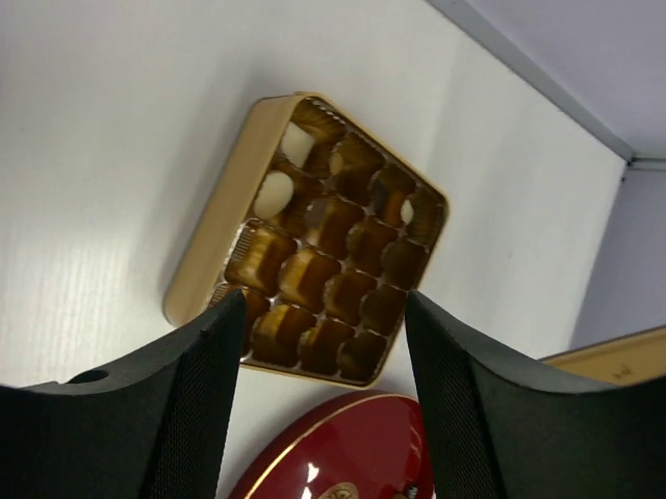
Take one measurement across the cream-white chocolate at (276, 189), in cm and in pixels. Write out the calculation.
Actual size ≈ 3.3 cm
Edge pixels: (263, 218), (285, 173)
Size in the image = √((285 − 263)² + (218 − 173)²) = 50 px
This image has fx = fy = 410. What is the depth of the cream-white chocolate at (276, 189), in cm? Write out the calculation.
Depth = focal length × actual size / size in the image = 410 × 3.3 / 50 = 27.1 cm
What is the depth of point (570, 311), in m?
0.718
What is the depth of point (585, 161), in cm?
62.6
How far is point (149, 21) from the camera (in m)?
0.242
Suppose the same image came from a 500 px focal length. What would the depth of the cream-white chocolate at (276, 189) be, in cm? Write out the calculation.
Depth = focal length × actual size / size in the image = 500 × 3.3 / 50 = 33.0 cm
